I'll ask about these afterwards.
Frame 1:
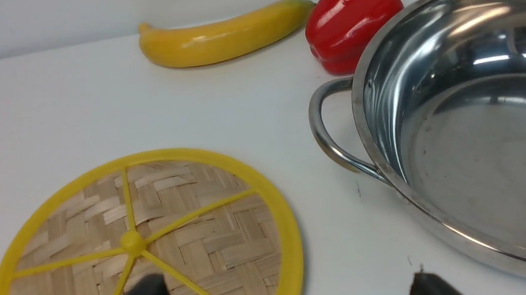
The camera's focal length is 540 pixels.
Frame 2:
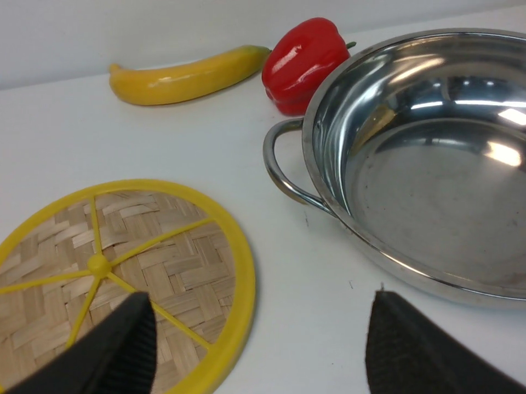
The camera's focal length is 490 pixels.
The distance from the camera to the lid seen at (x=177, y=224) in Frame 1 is 38.5 centimeters.
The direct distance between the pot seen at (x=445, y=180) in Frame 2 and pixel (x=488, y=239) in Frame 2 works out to 6.7 centimeters.
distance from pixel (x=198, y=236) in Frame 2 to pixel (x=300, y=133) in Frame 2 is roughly 16.7 centimeters
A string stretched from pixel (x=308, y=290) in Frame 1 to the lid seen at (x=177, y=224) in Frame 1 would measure 10.3 centimeters.
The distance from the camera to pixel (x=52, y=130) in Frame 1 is 50.4 centimeters.
